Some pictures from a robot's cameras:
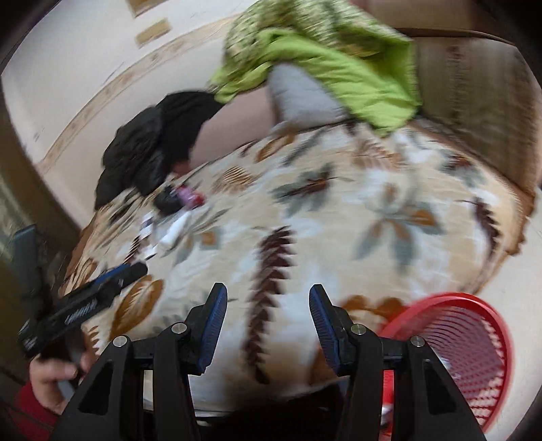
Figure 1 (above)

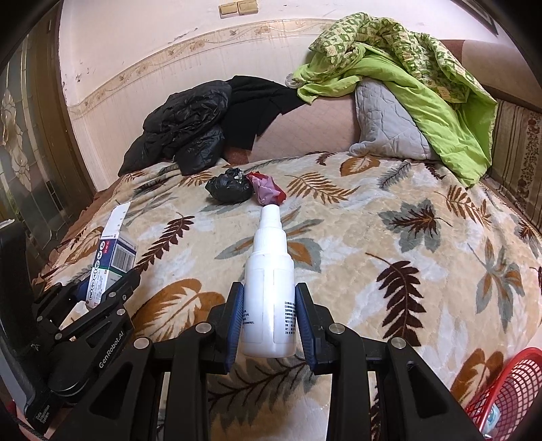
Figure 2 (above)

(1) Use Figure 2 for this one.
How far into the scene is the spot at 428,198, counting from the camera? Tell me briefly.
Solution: Somewhere near 0.333m.
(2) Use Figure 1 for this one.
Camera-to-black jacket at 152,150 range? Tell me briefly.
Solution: Approximately 0.664m.
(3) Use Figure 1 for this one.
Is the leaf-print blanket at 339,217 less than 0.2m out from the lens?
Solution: no
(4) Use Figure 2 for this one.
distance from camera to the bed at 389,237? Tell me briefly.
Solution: 0.273m or so.
